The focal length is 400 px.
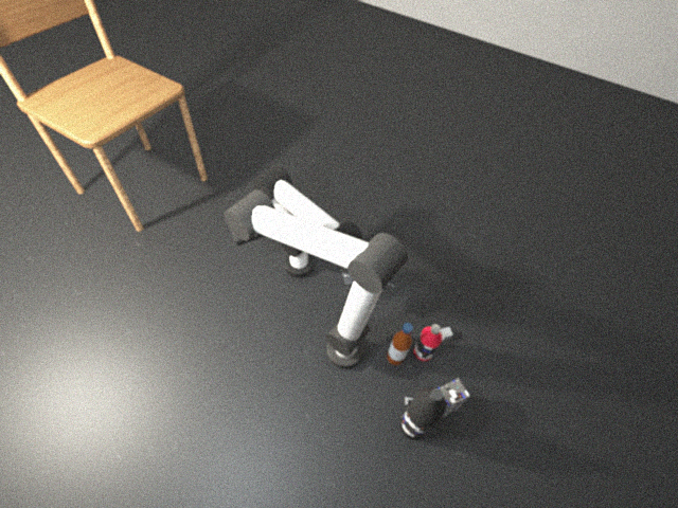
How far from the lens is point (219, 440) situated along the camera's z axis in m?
1.224

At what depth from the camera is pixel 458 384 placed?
1223 millimetres

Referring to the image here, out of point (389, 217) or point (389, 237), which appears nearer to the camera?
point (389, 237)

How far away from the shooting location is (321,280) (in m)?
1.592

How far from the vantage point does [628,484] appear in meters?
1.211

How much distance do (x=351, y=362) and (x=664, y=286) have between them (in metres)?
1.364

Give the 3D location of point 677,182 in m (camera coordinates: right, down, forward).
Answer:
(1.743, -0.368, 2.069)

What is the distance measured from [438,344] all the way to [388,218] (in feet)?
2.241

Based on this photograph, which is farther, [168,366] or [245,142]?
[245,142]

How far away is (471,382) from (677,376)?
75.0cm

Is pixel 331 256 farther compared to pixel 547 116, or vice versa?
pixel 547 116

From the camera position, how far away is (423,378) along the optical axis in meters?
1.375

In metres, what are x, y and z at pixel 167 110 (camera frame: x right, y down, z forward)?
(-0.940, -0.789, 2.210)

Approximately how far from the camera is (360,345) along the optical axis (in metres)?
1.398

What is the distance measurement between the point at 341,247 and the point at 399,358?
58.4 cm

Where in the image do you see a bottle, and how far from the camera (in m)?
(423, 413), 1.069 m

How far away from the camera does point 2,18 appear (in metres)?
1.292

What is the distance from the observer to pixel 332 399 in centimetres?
131.6
